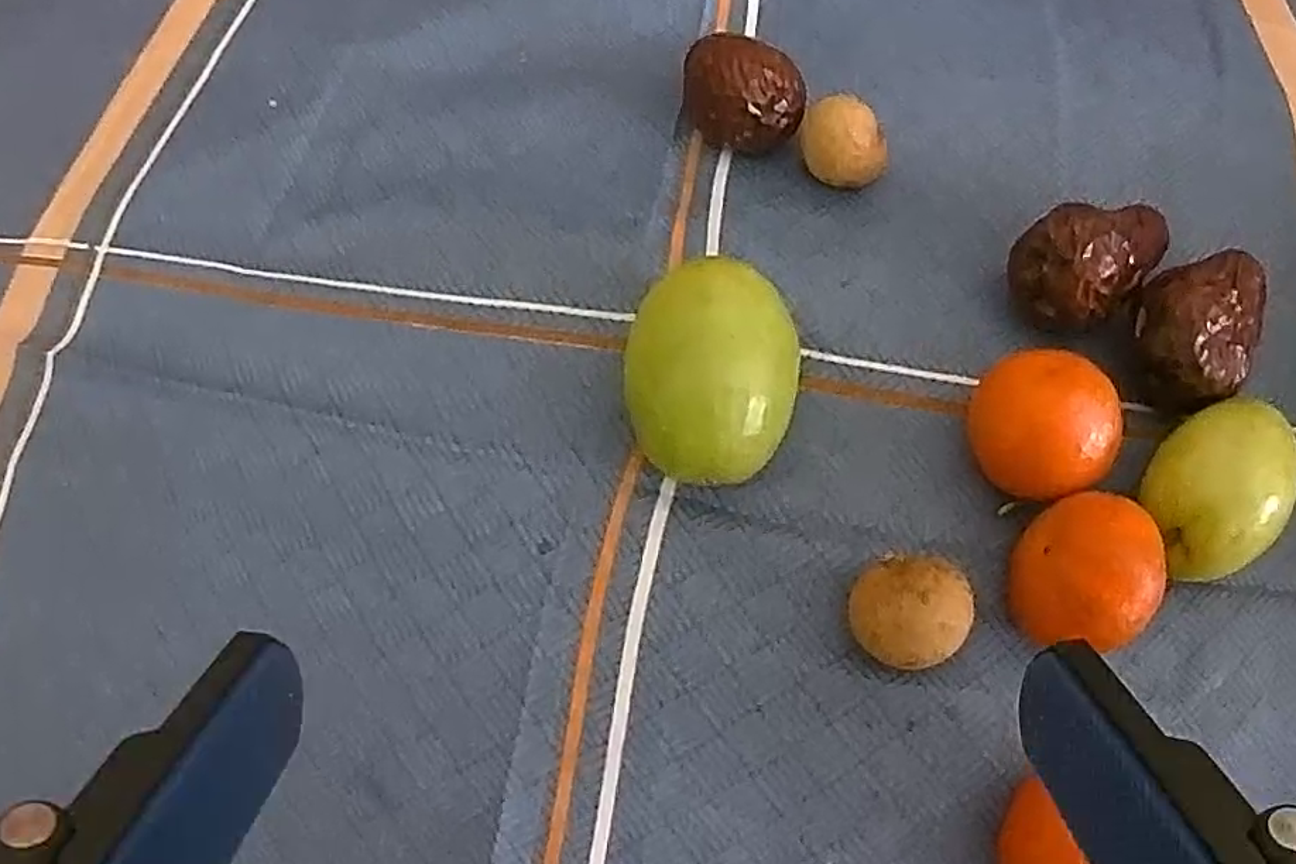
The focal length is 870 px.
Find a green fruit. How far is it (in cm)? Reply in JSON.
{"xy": [712, 363], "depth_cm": 18.1}
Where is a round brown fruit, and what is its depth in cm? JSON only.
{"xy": [908, 604], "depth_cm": 16.7}
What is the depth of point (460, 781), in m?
0.18
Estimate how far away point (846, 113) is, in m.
0.22
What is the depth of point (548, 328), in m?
0.22
